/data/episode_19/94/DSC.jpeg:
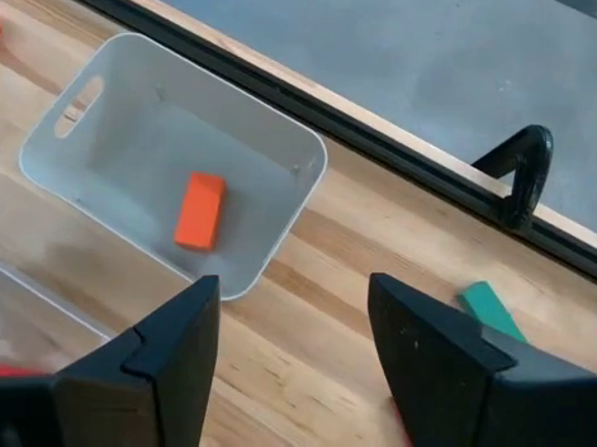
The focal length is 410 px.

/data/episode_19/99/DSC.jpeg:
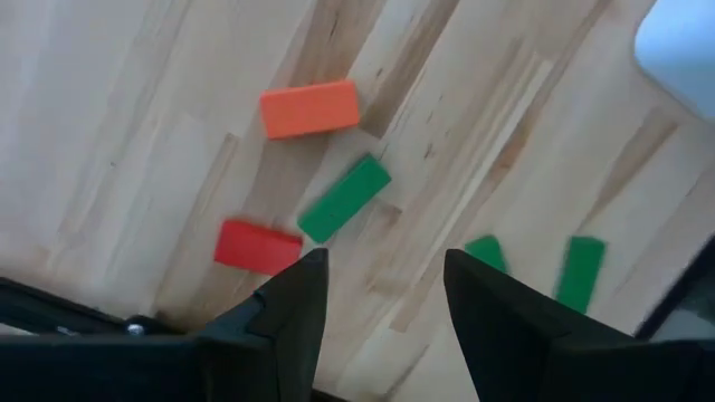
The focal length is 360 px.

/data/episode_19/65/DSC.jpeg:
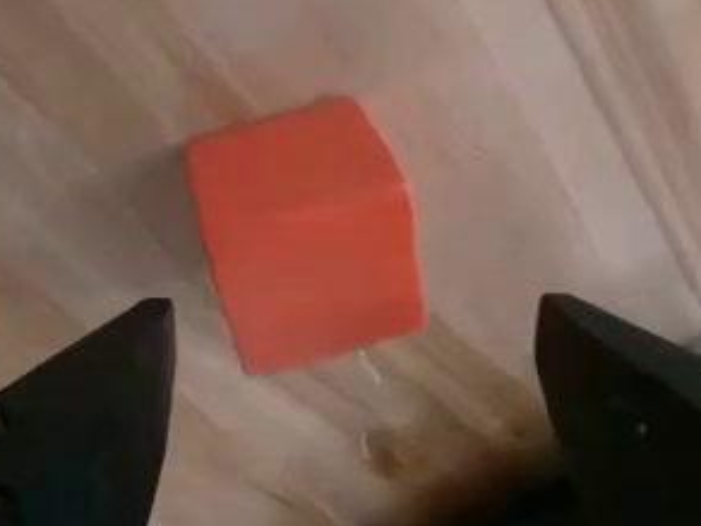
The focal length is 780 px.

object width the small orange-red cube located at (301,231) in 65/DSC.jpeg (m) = 0.031
